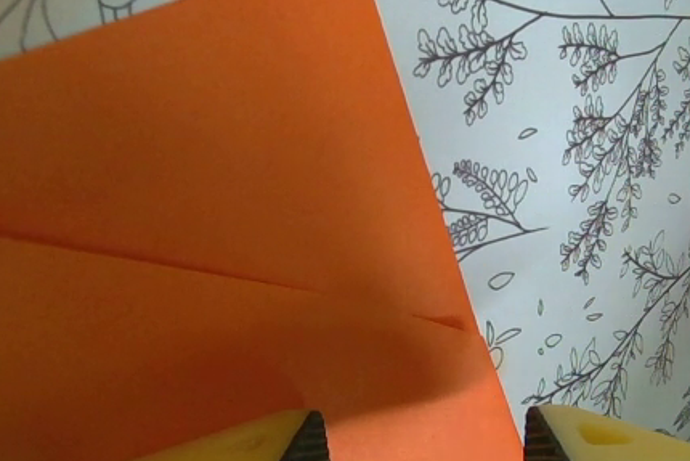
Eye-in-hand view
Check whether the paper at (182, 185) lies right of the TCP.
No.
